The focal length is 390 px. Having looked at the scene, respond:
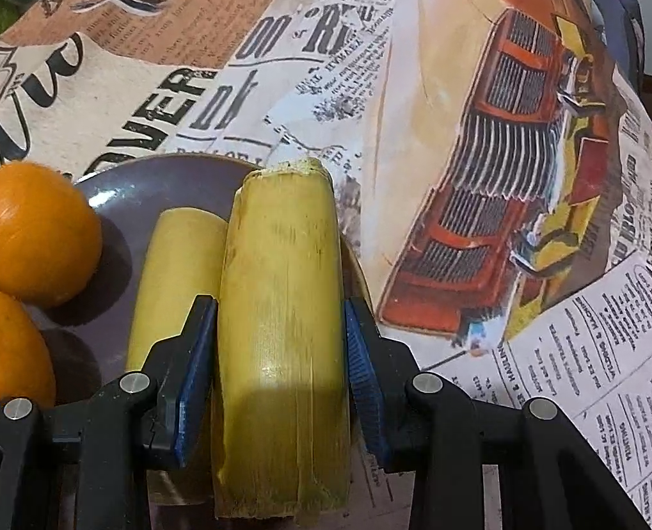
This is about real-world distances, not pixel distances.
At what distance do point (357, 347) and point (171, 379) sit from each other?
0.05m

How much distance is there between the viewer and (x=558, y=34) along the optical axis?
0.23 metres

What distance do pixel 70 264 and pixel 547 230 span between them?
0.21m

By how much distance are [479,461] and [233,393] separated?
0.06 metres

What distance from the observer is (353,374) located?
10.0 cm

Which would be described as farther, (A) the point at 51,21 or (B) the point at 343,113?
(A) the point at 51,21

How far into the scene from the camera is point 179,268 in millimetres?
136

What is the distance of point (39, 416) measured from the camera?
2.41 inches

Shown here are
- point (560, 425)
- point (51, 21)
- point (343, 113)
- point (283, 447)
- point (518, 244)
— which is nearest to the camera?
point (560, 425)

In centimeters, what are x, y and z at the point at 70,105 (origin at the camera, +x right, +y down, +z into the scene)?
(-19.7, -12.0, 24.2)

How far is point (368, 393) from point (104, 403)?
0.06 m

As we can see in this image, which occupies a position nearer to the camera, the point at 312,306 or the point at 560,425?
the point at 560,425

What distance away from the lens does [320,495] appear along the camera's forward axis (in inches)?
3.44

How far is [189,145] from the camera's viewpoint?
223 millimetres

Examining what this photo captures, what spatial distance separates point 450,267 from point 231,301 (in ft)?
0.33

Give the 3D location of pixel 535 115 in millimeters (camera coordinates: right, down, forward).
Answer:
(128, -83, 201)

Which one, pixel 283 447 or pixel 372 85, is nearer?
pixel 283 447

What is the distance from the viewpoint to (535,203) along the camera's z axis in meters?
0.18

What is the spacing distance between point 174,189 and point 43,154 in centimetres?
13.5

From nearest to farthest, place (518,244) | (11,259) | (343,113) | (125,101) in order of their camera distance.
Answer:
(11,259)
(518,244)
(343,113)
(125,101)

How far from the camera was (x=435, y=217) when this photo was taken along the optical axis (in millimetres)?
180

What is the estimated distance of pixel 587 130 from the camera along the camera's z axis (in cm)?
19.5

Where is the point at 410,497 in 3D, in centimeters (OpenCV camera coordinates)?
(3.2, 8.3, 12.1)
